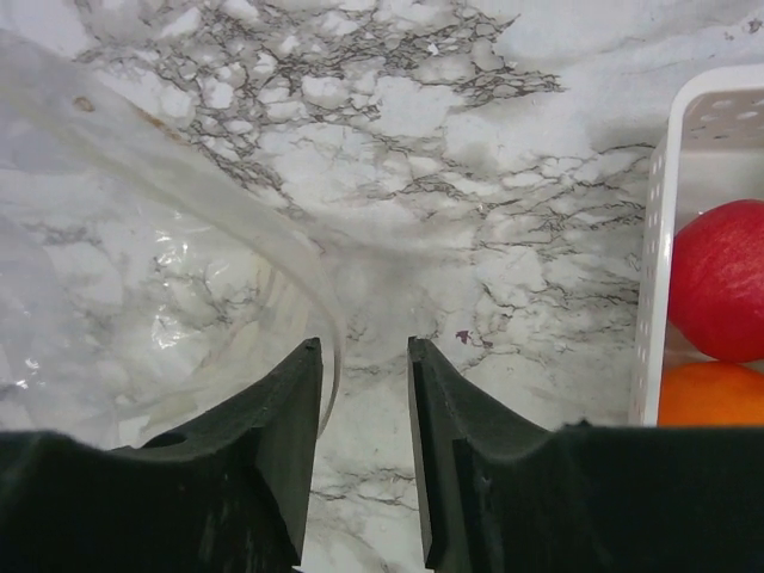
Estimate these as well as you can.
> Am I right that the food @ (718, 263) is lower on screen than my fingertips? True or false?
false
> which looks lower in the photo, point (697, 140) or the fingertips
the fingertips
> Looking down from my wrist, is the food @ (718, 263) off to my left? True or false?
false
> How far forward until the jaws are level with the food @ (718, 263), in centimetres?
6.3 cm
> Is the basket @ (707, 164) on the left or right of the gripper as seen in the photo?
right
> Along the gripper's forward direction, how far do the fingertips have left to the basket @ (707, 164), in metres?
0.144 m
